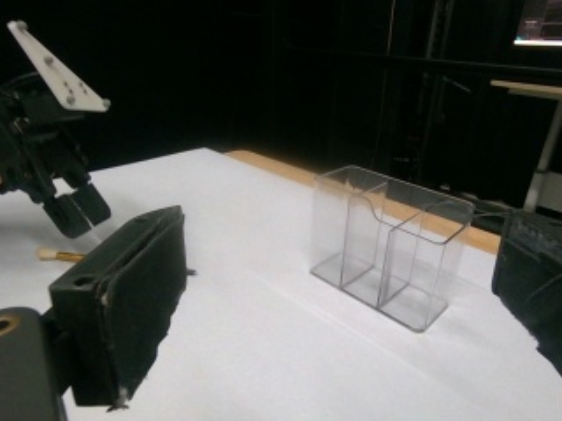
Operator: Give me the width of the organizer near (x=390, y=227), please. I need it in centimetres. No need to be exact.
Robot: 13
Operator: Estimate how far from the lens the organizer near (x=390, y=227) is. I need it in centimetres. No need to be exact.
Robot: 30
